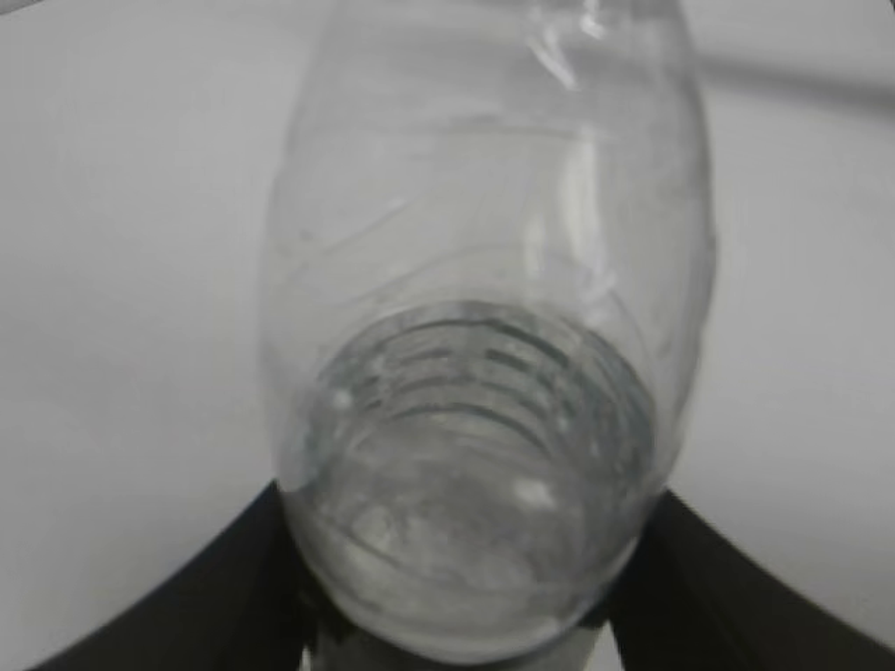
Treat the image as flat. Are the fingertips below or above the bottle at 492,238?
below
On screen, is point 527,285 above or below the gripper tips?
above
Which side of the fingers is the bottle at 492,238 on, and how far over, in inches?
right by 0.5
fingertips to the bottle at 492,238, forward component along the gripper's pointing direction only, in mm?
161
